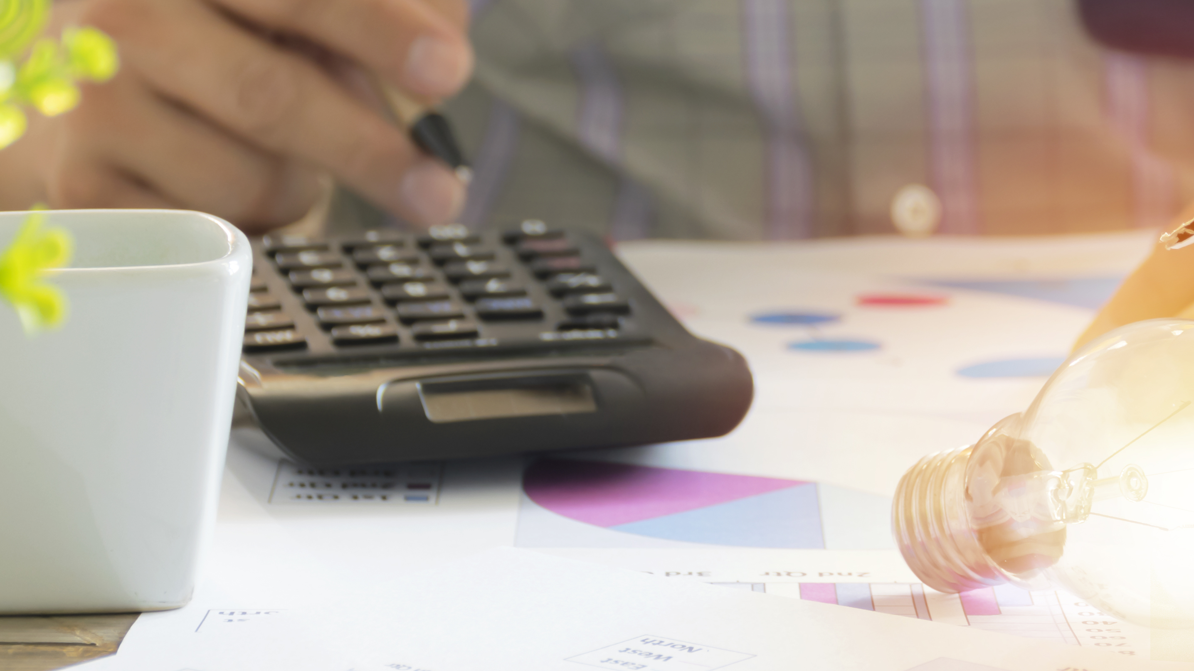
Guess how far the black calculator at 472,348 is from the lens.
[A] 961 millimetres
[B] 2551 millimetres
[C] 590 millimetres
[D] 1565 millimetres

[C] 590 millimetres

